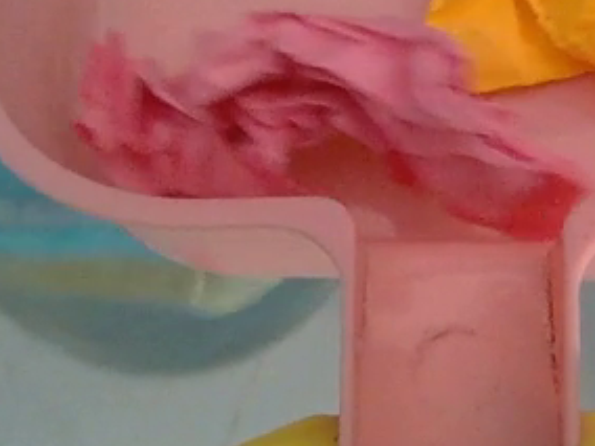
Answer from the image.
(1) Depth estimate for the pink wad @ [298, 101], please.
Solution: About 13.6 centimeters
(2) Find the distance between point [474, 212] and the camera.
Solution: About 12.9 centimeters
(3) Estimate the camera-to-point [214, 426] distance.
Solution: About 45.7 centimeters
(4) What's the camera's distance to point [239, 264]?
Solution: About 11.7 centimeters
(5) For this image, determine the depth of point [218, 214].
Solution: About 9.7 centimeters
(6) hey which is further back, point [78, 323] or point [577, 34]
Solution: Point [78, 323]
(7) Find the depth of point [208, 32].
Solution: About 14.8 centimeters
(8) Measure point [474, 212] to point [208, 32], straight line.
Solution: About 5.7 centimeters
